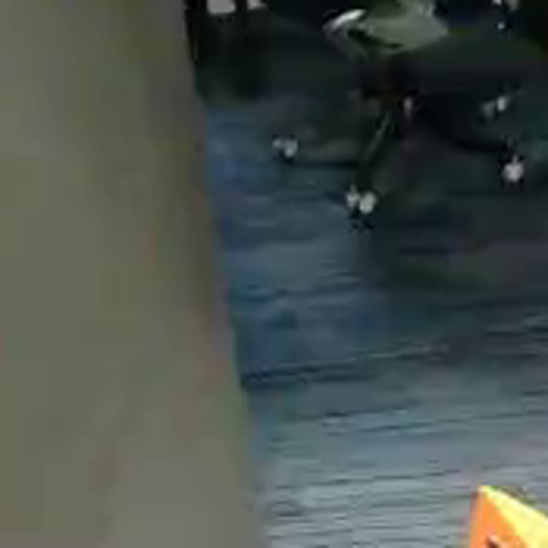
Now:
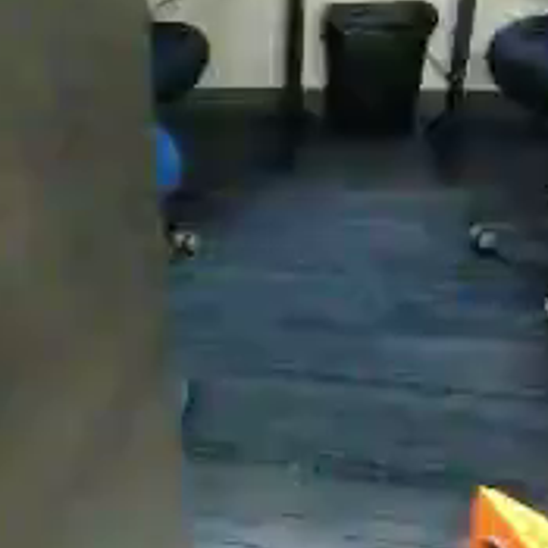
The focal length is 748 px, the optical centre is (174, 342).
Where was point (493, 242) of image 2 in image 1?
[295, 149]
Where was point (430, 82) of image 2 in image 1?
[218, 7]
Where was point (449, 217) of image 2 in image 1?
[254, 134]
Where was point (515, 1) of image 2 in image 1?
out of view
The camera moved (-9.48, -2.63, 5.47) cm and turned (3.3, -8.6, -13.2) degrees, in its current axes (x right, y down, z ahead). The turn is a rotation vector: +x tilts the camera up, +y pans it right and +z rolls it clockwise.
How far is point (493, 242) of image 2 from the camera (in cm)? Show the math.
In image 1: (295, 149)
Lens distortion: small
With the camera's turn undone = (295, 149) rotated by (-3.3, 8.6, 13.2) degrees = (449, 234)
Disparity in x = 449 - 493 = -44 px
Pixels from centre = 449 - 174 = 275 px
Depth = (focal length × move right - pixels from centre × move ahead) / disparity = (748 × (-9.48) - 275 × 5.47) / (-44) = (-7091.04 - 1504.25) / (-44) = -8595.29 / (-44) = 195.3 cm
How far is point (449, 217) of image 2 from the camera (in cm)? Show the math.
In image 1: (254, 134)
Lens distortion: small
With the camera's turn undone = (254, 134) rotated by (-3.3, 8.6, 13.2) degrees = (409, 211)
Disparity in x = 409 - 449 = -40 px
Pixels from centre = 409 - 174 = 235 px
Depth = (focal length × move right - pixels from centre × move ahead) / disparity = (748 × (-9.48) - 235 × 5.47) / (-40) = (-7091.04 - 1285.45) / (-40) = -8376.49 / (-40) = 209.4 cm
